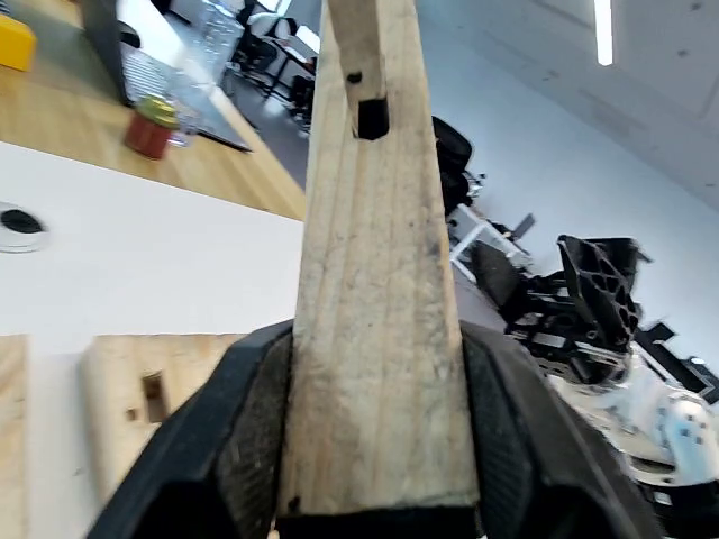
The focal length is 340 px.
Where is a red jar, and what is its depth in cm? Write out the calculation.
Location: (153, 124)
Opposite edges: (138, 152), (164, 99)
Span in pixels = √((164 − 138)² + (152 − 99)²) = 59 px
Real span ≈ 8.0 cm
Distance from the camera = focal length × real span ÷ span in pixels = 340 × 8.0 ÷ 59 = 46.1 cm
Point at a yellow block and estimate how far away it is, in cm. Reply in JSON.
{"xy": [18, 39], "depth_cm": 41.0}
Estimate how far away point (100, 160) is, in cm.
41.2
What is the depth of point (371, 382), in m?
0.077
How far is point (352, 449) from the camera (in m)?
0.072
